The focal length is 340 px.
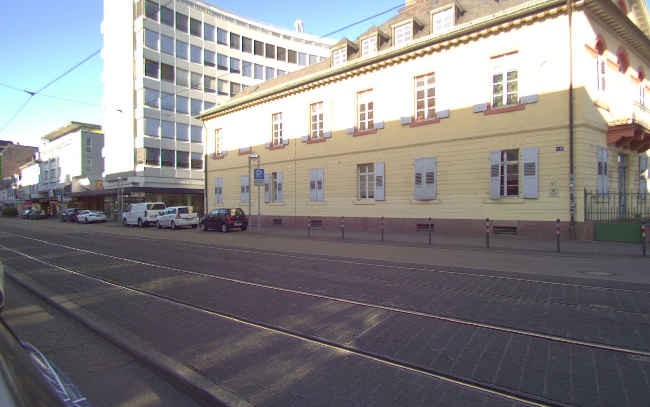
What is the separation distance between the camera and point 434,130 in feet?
53.3

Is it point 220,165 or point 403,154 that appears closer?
point 403,154

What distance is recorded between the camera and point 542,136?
1352 centimetres

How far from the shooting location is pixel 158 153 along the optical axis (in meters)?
38.6

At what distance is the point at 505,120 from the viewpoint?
14.3 m

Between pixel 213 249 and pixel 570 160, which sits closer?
pixel 213 249

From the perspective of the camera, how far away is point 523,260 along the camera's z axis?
9.11 metres

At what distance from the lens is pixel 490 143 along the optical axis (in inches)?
579

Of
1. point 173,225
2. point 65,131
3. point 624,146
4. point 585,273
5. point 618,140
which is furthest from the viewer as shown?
point 65,131

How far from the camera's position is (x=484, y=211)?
14.8m

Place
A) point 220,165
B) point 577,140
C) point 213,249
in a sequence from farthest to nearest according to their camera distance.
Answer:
1. point 220,165
2. point 577,140
3. point 213,249

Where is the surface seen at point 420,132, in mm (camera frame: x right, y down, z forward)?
(4973, -3374, 16704)

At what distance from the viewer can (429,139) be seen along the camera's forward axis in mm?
16327

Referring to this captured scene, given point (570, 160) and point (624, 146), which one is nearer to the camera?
point (570, 160)

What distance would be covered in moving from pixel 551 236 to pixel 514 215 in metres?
1.53

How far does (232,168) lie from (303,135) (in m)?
7.66

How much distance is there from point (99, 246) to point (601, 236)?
18.8m

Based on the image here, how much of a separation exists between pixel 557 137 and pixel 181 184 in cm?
3753

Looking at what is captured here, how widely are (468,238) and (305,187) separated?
10.5 m

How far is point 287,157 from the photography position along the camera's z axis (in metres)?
22.6

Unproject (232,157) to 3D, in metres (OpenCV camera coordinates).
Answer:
(-6.85, -3.40, 26.41)

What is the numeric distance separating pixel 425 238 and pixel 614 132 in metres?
8.69

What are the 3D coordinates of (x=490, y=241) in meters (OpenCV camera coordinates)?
(6.60, 1.47, 13.07)
